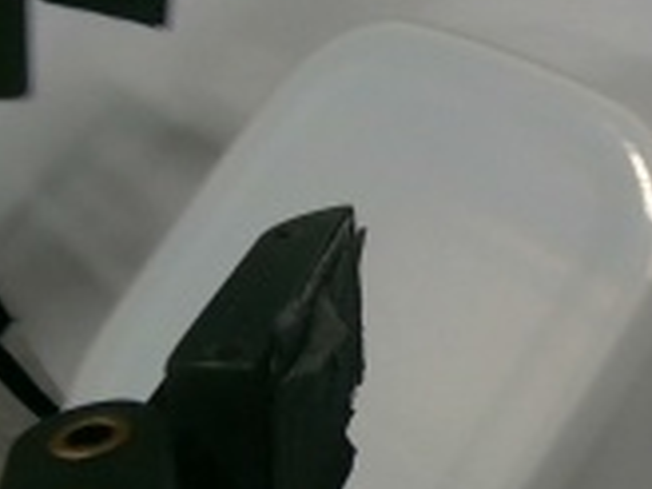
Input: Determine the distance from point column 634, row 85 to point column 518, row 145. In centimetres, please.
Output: Around 8.1 cm.
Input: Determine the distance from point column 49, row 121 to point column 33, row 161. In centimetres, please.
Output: Around 2.0 cm.
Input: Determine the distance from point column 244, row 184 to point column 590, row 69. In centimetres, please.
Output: Around 10.2 cm.
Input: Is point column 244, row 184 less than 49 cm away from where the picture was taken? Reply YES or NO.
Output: YES
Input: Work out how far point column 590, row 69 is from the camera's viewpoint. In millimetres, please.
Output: It's 232 mm away.
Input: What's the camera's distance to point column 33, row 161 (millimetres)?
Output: Depth: 399 mm.
